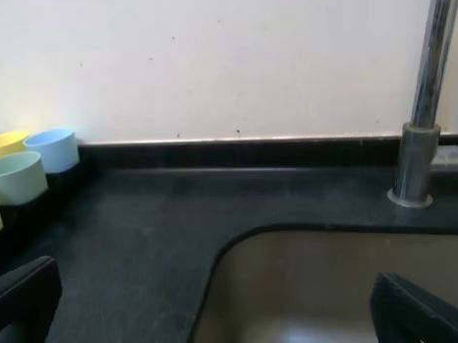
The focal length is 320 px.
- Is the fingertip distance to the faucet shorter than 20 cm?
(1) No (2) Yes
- (1) No
